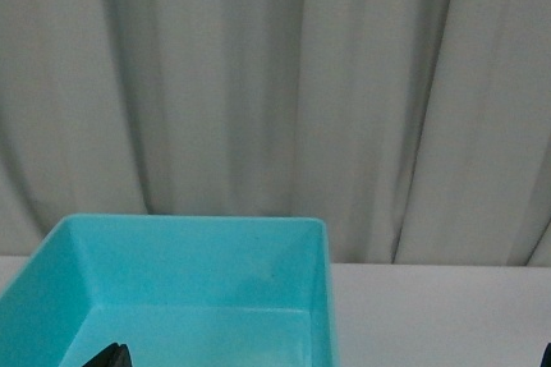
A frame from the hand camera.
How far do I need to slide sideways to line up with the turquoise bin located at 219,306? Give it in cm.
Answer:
left: 7.0
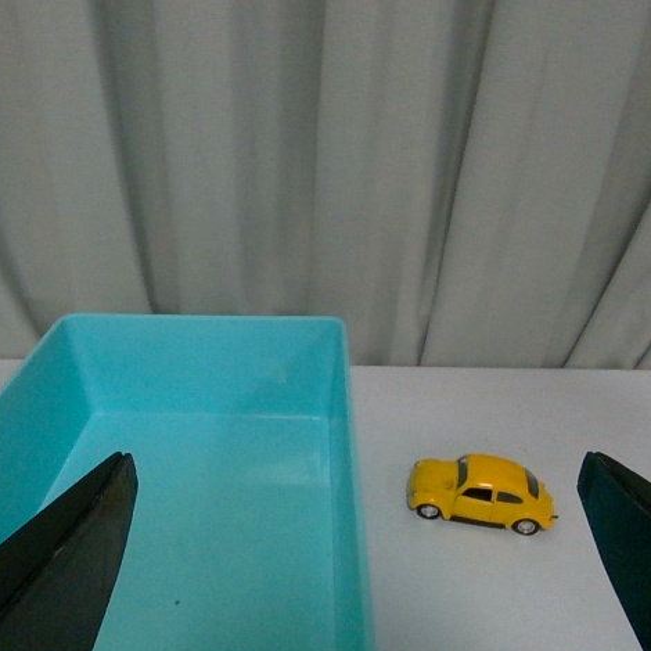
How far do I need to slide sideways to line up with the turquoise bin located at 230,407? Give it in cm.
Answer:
left: 7.0
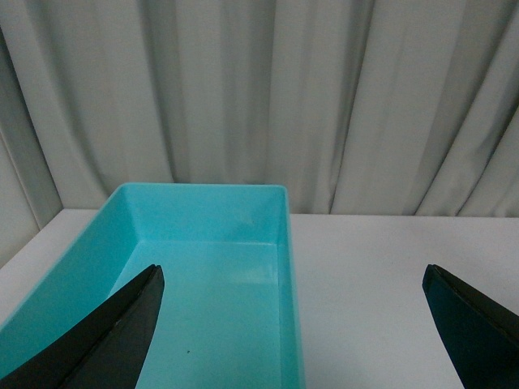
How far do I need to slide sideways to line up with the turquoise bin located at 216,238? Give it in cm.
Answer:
left: 7.4
